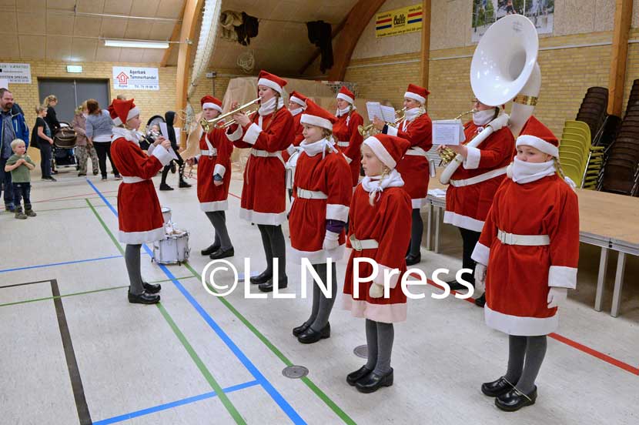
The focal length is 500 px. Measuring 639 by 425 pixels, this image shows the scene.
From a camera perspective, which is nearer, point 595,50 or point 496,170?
point 496,170

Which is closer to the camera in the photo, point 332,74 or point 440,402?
point 440,402

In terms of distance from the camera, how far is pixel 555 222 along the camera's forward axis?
2398 mm

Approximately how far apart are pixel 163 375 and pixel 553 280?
7.52 feet

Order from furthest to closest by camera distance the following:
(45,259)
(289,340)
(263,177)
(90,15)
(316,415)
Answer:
1. (90,15)
2. (45,259)
3. (263,177)
4. (289,340)
5. (316,415)

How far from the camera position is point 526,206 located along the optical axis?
2.47 m

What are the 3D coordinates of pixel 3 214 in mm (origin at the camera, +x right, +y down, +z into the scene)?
(-4645, 28, 7332)

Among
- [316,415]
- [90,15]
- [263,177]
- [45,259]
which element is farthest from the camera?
[90,15]

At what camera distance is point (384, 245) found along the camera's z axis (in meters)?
2.62

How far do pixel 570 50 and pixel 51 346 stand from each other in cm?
953

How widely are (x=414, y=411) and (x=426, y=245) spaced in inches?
134

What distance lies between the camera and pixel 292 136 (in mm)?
4195

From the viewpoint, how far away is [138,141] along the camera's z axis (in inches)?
151

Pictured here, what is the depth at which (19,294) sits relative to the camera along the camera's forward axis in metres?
4.37

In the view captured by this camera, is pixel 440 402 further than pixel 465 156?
No

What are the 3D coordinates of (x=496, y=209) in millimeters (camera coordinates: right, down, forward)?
(945, -18, 2656)

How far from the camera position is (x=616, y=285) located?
12.7 ft

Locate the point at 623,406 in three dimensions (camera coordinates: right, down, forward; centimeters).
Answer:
(167, 107, 274)

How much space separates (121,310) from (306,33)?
43.6 feet

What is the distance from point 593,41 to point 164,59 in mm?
12044

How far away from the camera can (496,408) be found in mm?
2727

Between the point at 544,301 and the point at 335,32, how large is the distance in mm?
14635

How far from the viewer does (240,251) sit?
562cm
